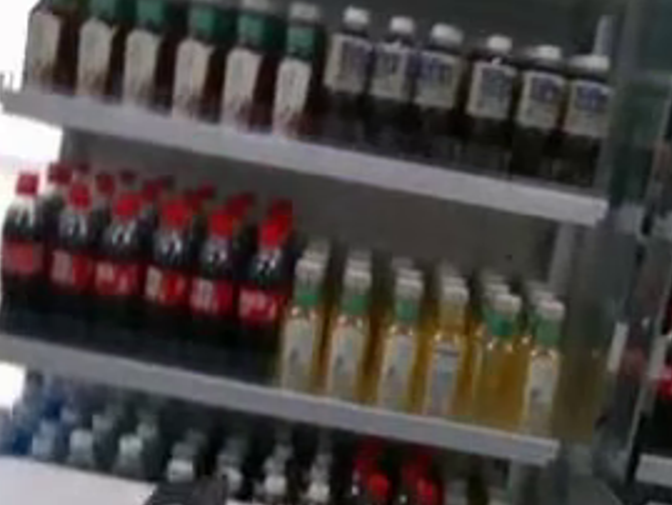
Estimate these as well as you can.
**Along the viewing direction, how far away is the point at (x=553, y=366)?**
120cm

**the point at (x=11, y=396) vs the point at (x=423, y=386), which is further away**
the point at (x=11, y=396)

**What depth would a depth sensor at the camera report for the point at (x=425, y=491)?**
122cm

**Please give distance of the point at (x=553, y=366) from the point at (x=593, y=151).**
32cm

